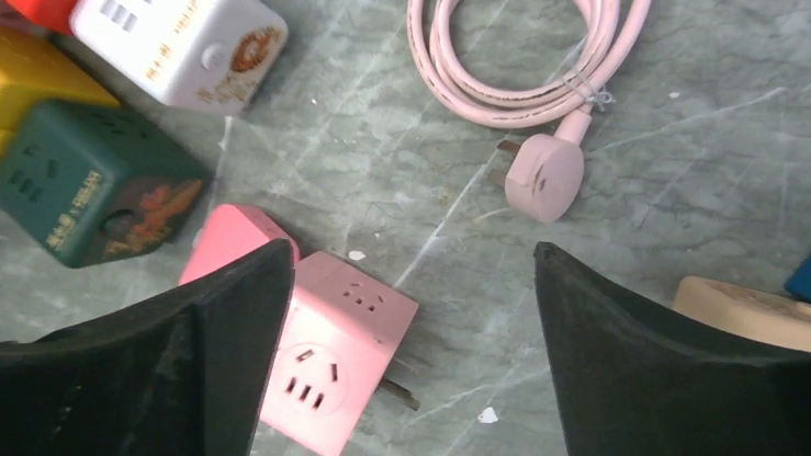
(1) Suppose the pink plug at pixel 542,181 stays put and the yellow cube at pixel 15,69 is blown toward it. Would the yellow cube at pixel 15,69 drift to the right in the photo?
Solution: yes
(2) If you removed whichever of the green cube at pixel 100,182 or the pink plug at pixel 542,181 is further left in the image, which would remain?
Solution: the pink plug
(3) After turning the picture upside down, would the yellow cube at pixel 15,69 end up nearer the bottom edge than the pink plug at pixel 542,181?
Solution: yes
